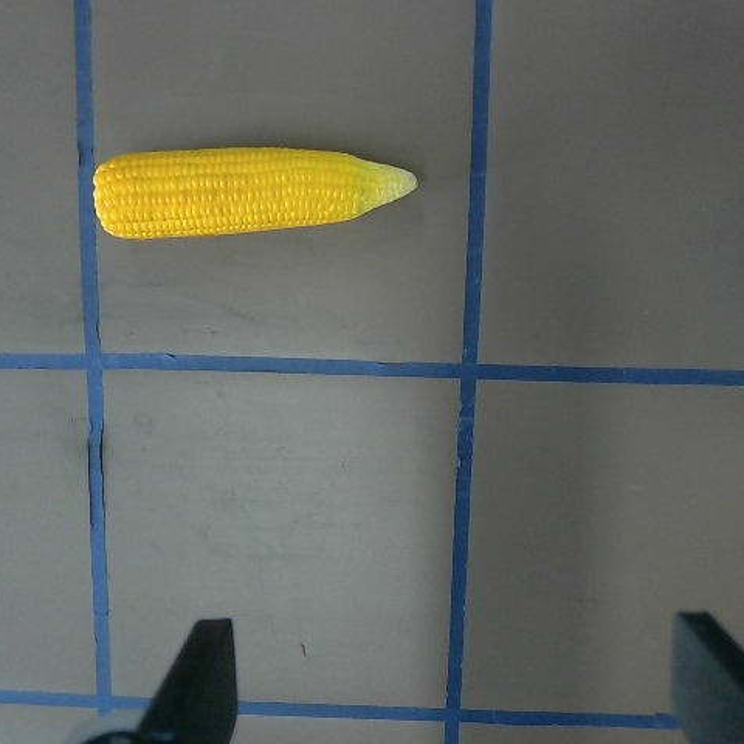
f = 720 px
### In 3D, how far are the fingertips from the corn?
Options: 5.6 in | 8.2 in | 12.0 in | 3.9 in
12.0 in

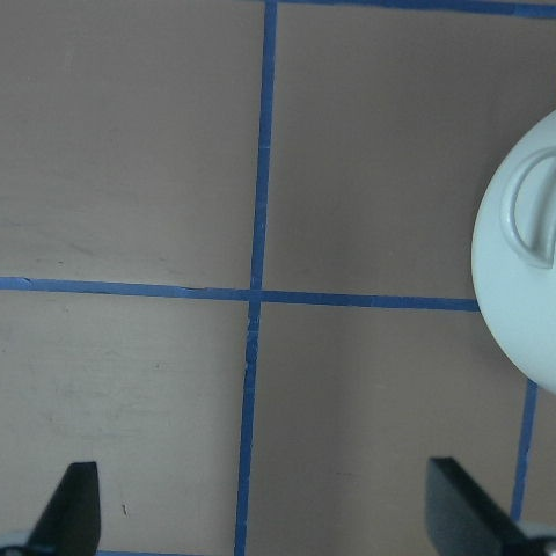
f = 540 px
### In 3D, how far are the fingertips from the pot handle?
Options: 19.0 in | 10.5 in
10.5 in

